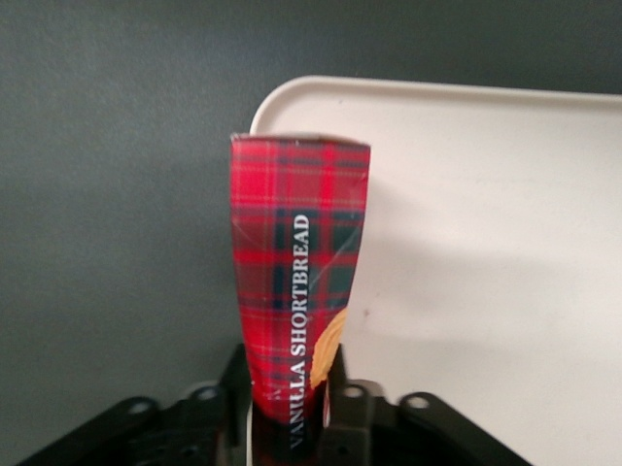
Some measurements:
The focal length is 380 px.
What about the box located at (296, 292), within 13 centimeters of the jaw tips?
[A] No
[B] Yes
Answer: [B]
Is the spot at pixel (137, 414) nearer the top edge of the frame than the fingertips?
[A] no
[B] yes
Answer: [A]
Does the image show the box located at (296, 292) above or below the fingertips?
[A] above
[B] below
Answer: [A]
